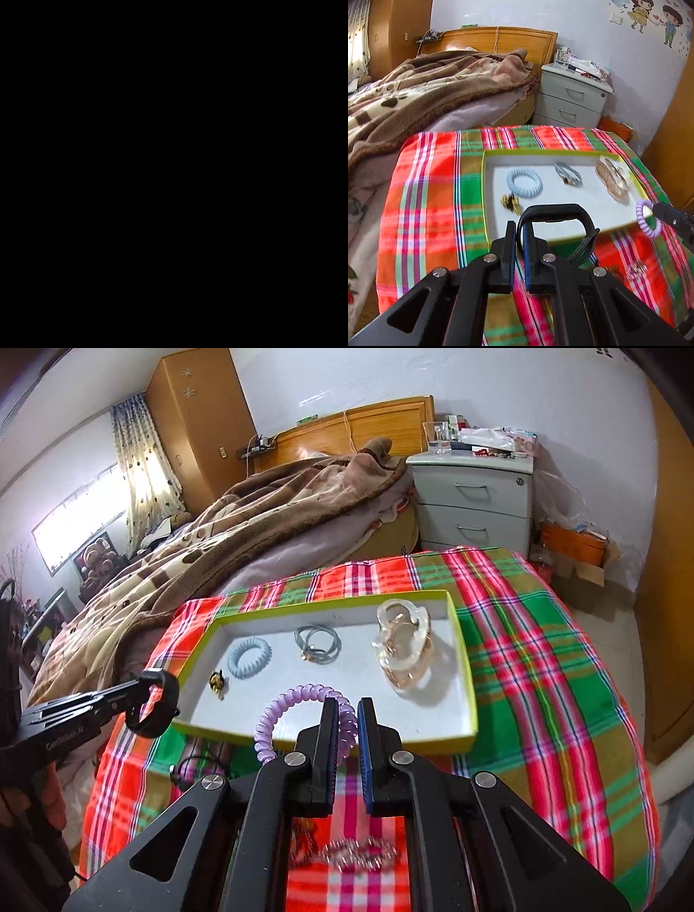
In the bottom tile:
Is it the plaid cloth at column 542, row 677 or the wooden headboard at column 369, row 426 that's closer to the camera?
plaid cloth
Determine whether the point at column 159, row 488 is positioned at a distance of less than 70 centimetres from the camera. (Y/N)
N
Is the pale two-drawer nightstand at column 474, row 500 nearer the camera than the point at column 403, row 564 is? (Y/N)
N
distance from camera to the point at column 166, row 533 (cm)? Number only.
178.7
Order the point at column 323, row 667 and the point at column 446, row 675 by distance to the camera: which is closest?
point at column 446, row 675
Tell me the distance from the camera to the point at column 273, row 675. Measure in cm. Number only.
25.8
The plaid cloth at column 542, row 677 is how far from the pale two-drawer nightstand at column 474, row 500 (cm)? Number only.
68.9
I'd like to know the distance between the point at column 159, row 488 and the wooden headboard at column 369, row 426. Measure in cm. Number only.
199.7
